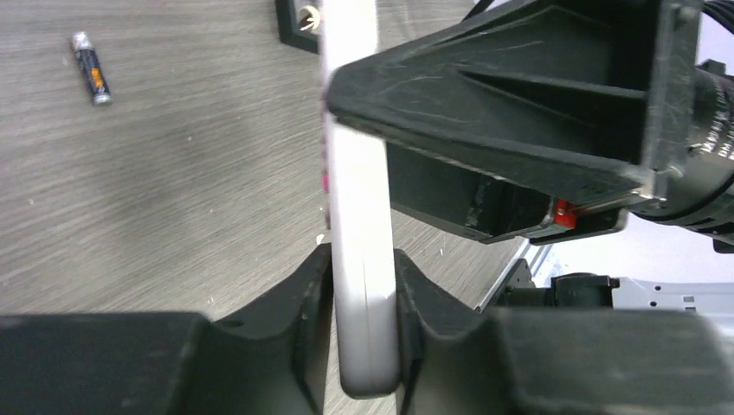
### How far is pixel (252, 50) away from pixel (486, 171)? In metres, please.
Close to 0.272 metres.

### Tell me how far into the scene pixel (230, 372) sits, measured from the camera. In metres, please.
Maybe 0.045 metres.

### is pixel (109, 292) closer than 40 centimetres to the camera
Yes

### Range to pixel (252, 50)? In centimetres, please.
Maybe 31.2 centimetres.

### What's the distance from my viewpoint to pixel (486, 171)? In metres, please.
Looks like 0.107 metres.

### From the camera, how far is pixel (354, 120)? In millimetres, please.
101 millimetres or so.

